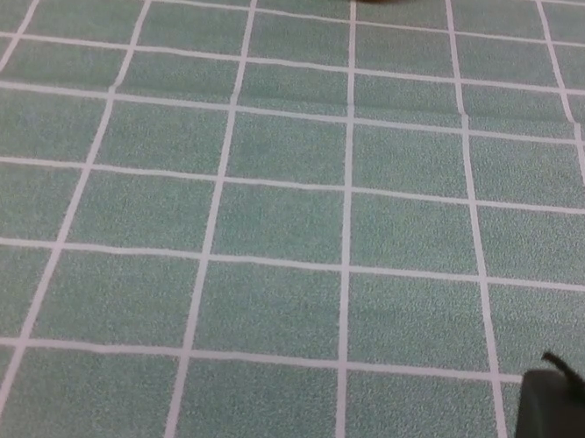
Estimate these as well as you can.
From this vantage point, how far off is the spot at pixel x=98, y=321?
24.1 cm

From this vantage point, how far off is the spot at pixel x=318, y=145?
30.7 cm

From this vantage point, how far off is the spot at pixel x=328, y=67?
34.6 cm

